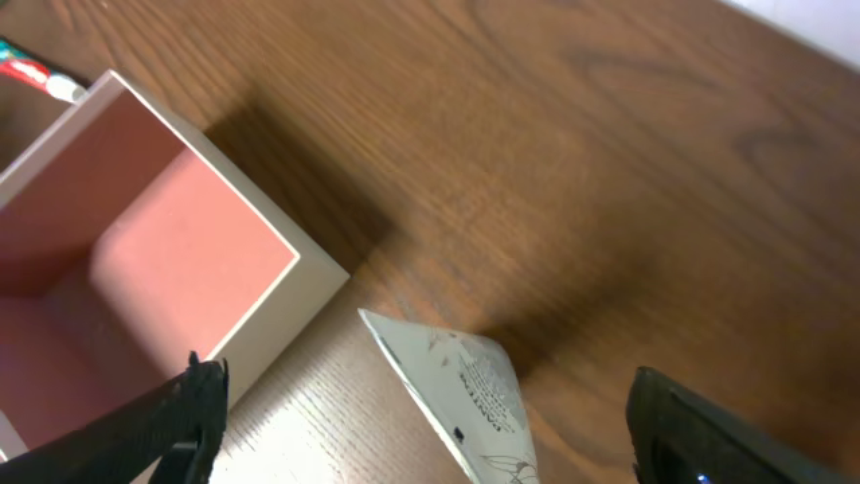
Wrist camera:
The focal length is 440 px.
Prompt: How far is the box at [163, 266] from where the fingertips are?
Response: 33.1 cm

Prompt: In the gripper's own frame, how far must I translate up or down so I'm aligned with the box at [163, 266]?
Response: down 9.3 cm

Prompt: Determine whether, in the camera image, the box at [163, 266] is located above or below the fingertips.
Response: above

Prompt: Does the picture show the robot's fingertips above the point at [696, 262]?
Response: no

